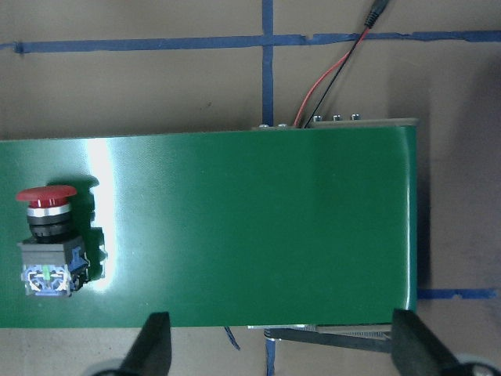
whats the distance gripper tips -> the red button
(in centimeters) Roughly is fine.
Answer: Roughly 20 centimeters.
